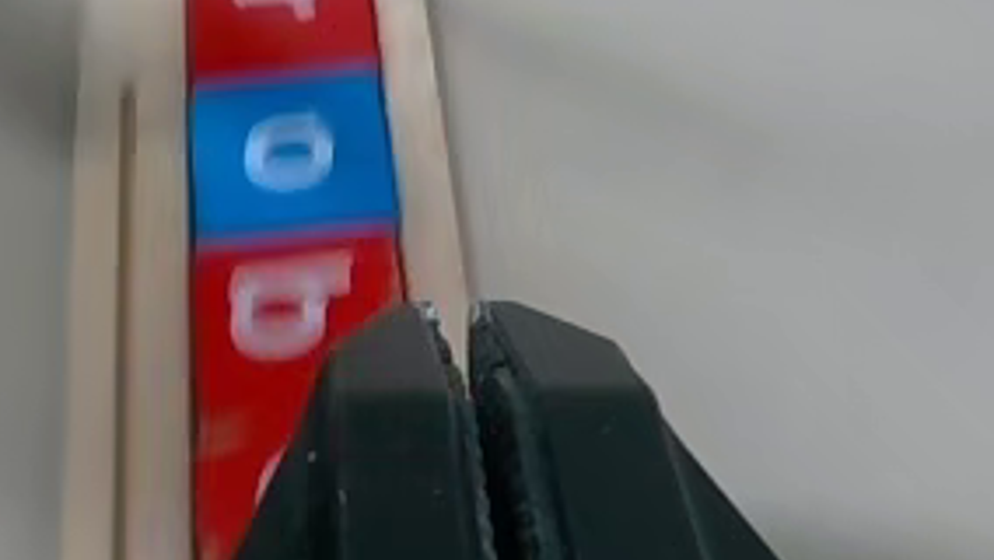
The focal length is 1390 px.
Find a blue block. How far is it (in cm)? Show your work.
Position in the image: (285, 148)
Edge pixels: (192, 164), (390, 146)
Apparent size = √((390 − 192)² + (164 − 146)²) = 199 px
Physical size ≈ 3.1 cm
Depth = focal length × physical size / apparent size = 1390 × 3.1 / 199 = 21.7 cm
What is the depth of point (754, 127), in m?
0.23
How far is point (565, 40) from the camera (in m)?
0.24
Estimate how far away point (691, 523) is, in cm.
6.9
